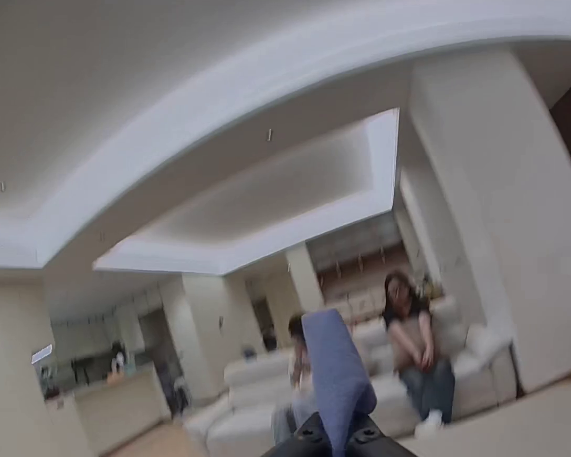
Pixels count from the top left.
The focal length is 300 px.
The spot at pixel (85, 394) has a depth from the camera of 293 centimetres.
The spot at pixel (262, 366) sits 261 centimetres from the camera.
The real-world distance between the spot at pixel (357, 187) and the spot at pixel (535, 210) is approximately 369 centimetres.
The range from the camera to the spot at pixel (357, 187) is 503 centimetres.
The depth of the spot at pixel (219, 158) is 236 centimetres.
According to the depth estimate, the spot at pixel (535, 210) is 139 centimetres from the camera.
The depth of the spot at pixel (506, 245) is 143 centimetres.
